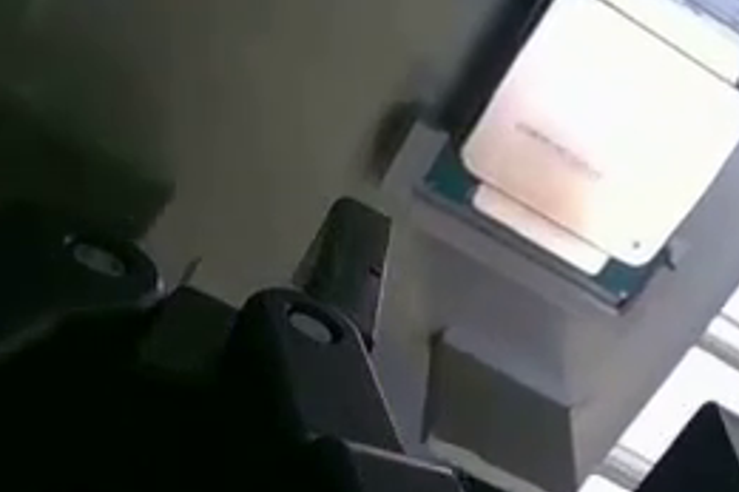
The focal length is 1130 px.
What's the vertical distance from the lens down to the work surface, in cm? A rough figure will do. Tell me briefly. The lens's height over the work surface is 21 cm.
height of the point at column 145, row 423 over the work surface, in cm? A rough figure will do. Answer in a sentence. Relative to the work surface, the height of the point at column 145, row 423 is 12 cm.
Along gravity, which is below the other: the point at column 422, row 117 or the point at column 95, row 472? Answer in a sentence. The one that's lower is the point at column 422, row 117.
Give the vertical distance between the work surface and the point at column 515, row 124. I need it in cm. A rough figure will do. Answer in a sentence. Measured up from the work surface, the point at column 515, row 124 is at 2 cm.
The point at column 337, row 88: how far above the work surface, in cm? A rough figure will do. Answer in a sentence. The point at column 337, row 88 is 0 cm above the work surface.
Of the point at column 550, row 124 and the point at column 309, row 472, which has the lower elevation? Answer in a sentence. Of the point at column 550, row 124 and the point at column 309, row 472, the point at column 550, row 124 is lower.
